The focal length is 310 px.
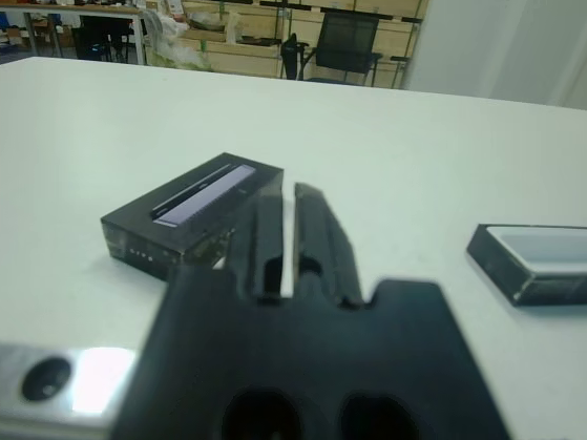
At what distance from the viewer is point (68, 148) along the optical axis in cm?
28.2

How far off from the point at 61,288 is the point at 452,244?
23.8cm

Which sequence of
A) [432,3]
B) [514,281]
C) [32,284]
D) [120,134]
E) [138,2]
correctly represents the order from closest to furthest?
[32,284] < [514,281] < [120,134] < [432,3] < [138,2]

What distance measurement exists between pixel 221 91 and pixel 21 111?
271 mm

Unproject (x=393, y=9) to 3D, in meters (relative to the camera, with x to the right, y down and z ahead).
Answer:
(0.791, -1.669, 2.455)

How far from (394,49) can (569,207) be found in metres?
2.778

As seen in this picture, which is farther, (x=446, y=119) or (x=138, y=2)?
(x=138, y=2)

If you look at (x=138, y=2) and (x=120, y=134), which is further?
(x=138, y=2)

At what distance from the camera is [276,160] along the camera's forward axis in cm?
30.8

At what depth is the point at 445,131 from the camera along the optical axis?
1.465ft

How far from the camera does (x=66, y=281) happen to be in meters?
0.156

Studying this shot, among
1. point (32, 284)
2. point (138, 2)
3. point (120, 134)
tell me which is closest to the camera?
point (32, 284)

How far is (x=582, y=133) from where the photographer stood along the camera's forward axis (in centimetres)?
52.3

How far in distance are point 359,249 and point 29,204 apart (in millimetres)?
226

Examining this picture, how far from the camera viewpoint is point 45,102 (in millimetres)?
386

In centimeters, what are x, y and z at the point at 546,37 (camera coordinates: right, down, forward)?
(193.7, -140.0, 235.1)

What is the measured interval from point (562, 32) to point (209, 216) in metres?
3.320

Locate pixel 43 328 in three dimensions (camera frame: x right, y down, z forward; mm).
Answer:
(-110, 48, 133)

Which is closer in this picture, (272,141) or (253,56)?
(272,141)

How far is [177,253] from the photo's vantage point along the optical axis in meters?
0.150

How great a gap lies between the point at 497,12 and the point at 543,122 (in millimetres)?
2487

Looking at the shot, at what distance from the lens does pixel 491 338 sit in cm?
15.6

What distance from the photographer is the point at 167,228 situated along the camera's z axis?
16.3cm
